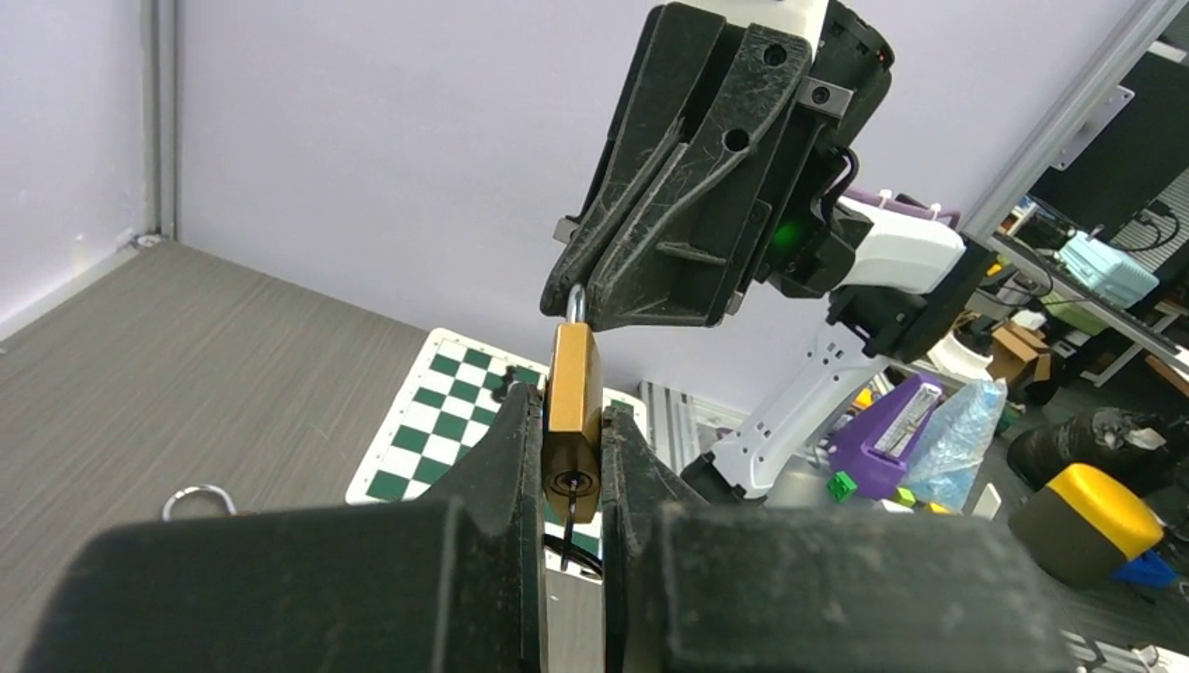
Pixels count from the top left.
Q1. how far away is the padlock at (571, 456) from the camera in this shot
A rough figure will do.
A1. 5 inches.

